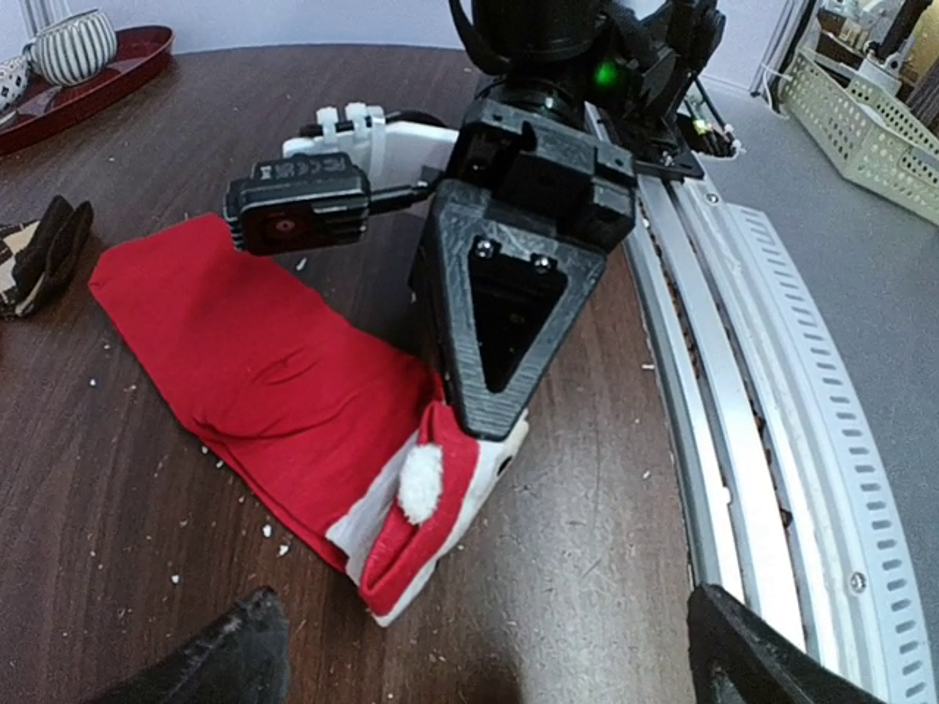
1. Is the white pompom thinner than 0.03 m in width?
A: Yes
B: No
A
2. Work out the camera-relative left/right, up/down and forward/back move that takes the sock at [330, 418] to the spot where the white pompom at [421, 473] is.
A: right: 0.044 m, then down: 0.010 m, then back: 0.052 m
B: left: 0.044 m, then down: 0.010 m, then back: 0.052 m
A
